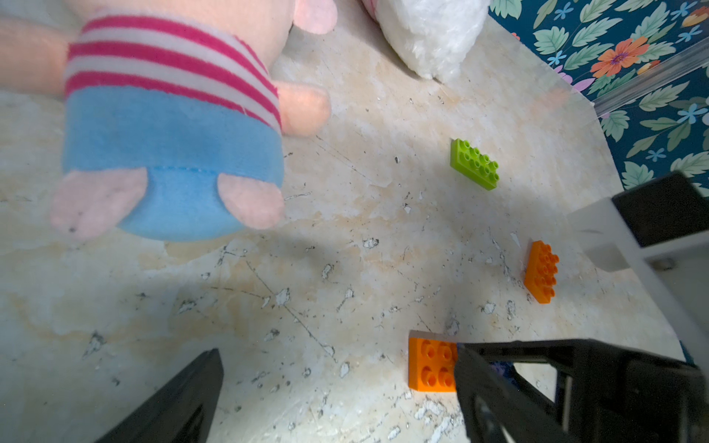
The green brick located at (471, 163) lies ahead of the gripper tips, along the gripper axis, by 0.207 m.
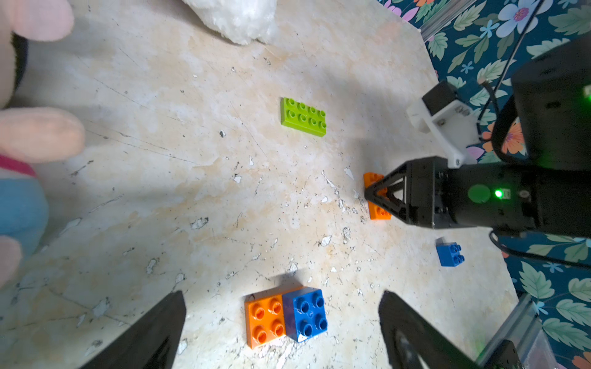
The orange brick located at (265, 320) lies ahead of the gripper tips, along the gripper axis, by 0.045 m.
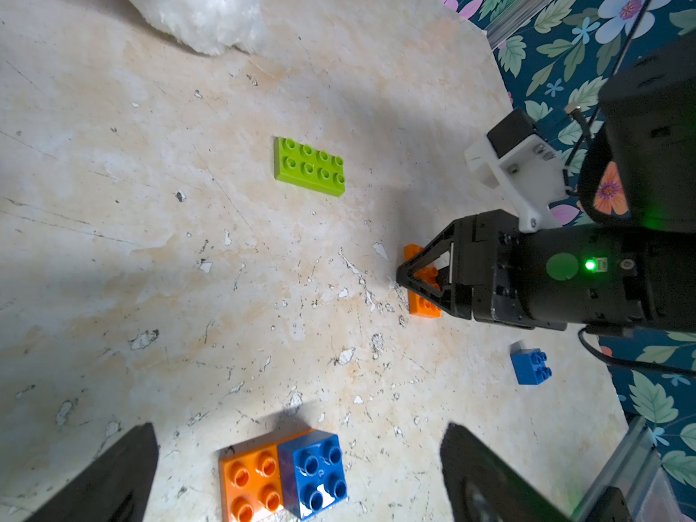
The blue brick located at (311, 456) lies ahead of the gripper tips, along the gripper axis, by 0.043 m.
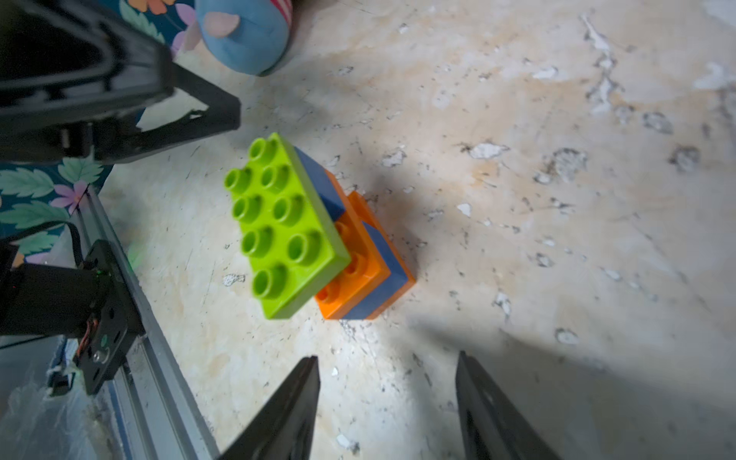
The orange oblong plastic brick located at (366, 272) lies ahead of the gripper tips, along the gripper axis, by 0.018 m.
